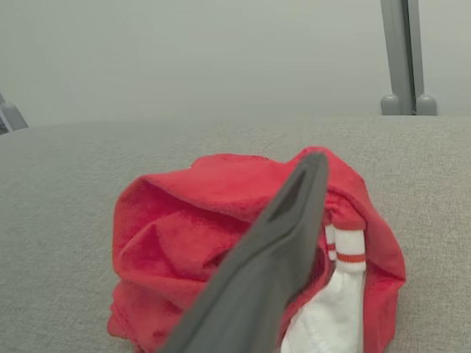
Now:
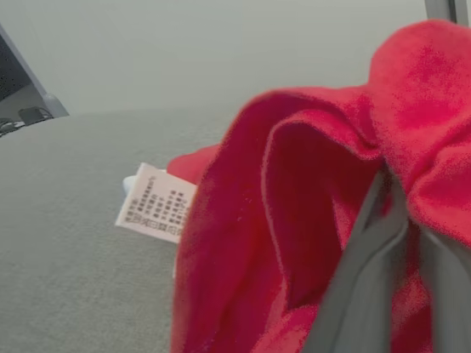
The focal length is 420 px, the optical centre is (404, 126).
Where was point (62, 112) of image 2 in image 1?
[20, 122]
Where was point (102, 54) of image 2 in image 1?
[70, 65]
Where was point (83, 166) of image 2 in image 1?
[87, 167]
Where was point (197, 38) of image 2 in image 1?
[170, 56]
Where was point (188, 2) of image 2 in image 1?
[164, 22]
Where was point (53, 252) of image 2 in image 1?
[80, 233]
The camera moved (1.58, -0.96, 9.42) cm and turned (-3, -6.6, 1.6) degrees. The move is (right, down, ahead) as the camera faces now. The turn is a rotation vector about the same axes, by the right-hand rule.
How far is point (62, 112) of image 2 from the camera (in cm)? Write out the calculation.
Same point in image 1: (20, 122)
Lens distortion: too large to triangulate
Depth ≈ 104.6 cm
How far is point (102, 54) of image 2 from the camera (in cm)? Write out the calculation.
Same point in image 1: (70, 65)
Lens distortion: too large to triangulate
Depth ≈ 90.5 cm
